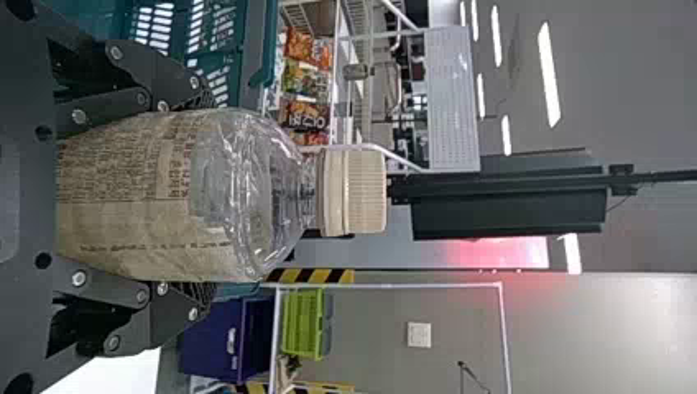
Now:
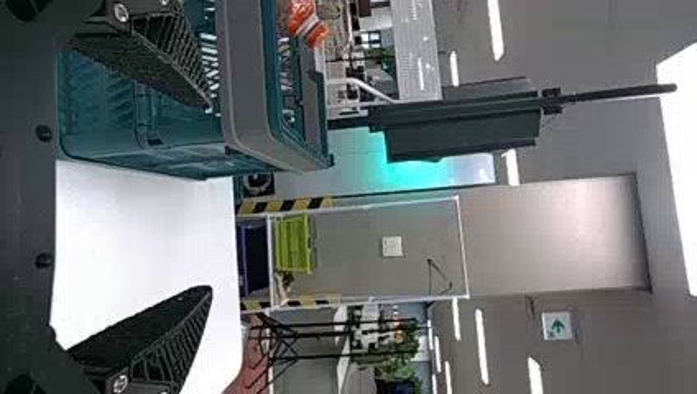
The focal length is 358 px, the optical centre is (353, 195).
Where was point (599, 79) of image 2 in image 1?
[681, 153]
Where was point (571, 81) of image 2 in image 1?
[643, 153]
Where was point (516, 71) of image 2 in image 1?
[576, 141]
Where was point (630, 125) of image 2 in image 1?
out of view
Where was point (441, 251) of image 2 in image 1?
[478, 347]
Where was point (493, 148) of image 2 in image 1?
[547, 232]
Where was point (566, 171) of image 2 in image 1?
[640, 258]
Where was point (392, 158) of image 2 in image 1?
[419, 235]
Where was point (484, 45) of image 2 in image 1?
[538, 110]
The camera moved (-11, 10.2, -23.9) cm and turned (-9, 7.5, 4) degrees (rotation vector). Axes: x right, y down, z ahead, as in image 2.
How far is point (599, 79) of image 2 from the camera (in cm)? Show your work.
Match in image 1: (681, 153)
Lens distortion: small
With the camera's turn undone = (681, 153) rotated by (9, -7.5, -4) degrees = (608, 82)
Shift in x = 608 - 599 = 9 px, too small to triangulate
Estimated depth ~ 255.9 cm
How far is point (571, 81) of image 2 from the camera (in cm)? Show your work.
Match in image 1: (643, 153)
Lens distortion: small
With the camera's turn undone = (643, 153) rotated by (9, -7.5, -4) degrees = (575, 83)
Shift in x = 575 - 571 = 4 px, too small to triangulate
Estimated depth ~ 292.1 cm
